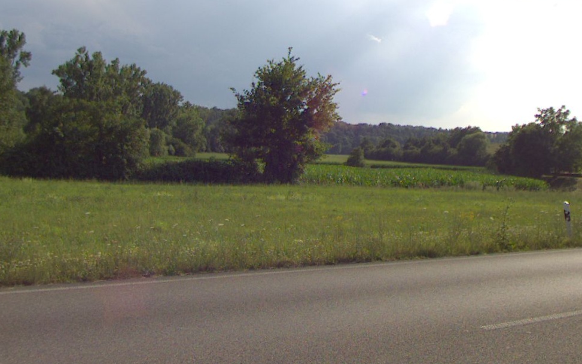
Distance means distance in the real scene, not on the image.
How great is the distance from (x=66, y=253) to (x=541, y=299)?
6.50 meters

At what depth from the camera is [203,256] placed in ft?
30.7

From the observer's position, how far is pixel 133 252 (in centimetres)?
871

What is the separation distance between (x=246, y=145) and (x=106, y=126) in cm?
971

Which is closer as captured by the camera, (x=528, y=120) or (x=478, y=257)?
(x=478, y=257)

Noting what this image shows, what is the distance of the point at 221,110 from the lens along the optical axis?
142 ft

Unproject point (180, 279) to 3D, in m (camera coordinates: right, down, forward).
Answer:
(-1.50, 1.27, 7.91)

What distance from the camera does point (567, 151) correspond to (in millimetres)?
76931

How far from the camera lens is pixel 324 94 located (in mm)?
41982

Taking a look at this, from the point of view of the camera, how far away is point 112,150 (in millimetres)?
38382

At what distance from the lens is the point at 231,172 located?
40.5 metres

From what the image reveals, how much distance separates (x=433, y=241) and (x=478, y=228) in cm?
267

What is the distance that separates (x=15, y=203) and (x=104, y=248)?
7520mm

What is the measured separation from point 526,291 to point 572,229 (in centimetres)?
836

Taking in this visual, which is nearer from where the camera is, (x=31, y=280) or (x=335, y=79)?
(x=31, y=280)

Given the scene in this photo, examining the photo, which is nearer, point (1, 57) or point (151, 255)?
point (151, 255)

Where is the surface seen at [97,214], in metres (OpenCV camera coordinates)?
(-4.66, 0.76, 13.93)

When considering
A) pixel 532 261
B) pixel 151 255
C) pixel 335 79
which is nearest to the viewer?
pixel 151 255

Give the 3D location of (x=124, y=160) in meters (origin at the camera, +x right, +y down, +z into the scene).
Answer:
(-11.11, -1.37, 38.61)

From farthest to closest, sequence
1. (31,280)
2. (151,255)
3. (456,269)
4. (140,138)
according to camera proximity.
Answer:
(140,138)
(456,269)
(151,255)
(31,280)

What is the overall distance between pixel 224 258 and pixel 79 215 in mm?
4884

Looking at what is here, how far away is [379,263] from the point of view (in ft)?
32.7

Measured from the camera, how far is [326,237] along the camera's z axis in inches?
466
